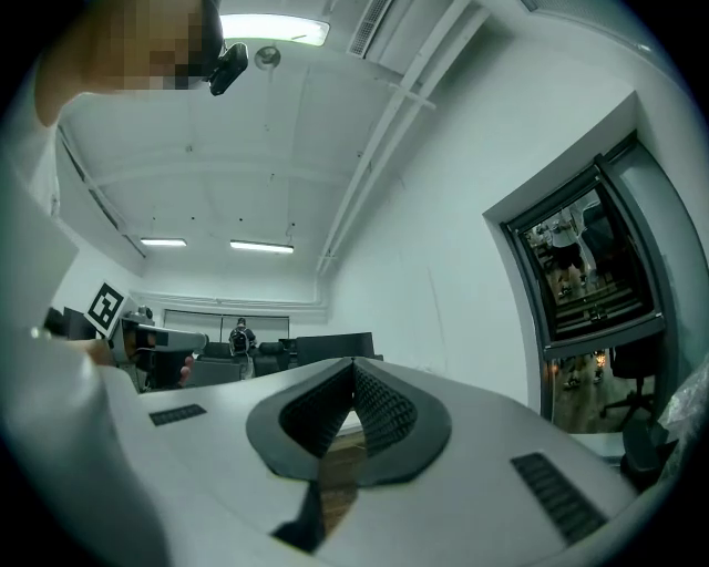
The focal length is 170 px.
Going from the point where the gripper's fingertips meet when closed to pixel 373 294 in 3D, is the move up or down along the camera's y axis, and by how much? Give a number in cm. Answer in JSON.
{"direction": "down", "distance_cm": 12.9}

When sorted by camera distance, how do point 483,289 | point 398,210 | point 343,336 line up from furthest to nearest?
1. point 398,210
2. point 343,336
3. point 483,289

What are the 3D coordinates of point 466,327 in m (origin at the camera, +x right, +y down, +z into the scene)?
(0.726, 0.301, 0.937)

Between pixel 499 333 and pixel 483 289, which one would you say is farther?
pixel 483 289

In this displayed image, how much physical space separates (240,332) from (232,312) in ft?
3.981

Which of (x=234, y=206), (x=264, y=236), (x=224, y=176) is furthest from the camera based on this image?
(x=264, y=236)

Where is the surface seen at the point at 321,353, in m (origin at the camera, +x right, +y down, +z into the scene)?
(-0.240, 0.555, 1.193)

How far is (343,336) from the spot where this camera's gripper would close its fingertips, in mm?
1262

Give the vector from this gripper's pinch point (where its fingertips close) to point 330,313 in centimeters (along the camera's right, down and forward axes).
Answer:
(-59.2, 82.4, 418.4)

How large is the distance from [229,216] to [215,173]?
104.4 centimetres

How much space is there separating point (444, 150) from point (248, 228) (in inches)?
143.77

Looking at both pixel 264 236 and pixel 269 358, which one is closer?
pixel 269 358

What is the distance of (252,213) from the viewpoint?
2.790 metres

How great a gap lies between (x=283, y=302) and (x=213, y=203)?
8.411 feet

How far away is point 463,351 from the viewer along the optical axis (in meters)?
0.938

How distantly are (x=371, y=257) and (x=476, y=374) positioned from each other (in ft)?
5.968

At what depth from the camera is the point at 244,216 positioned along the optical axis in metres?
2.842

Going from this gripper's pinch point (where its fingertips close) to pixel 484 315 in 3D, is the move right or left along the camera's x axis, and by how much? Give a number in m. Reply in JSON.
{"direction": "right", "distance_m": 0.775}

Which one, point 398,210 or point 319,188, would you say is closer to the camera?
point 398,210

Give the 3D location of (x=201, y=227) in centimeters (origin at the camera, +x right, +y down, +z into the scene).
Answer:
(-331.2, -114.7, 280.3)

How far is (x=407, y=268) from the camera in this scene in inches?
62.45

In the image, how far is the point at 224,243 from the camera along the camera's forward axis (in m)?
3.361

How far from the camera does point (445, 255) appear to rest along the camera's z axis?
1.136 m

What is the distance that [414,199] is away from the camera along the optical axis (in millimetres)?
1476

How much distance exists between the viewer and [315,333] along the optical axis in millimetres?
4302

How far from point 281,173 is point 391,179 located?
153.4cm

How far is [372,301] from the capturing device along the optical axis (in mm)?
2210
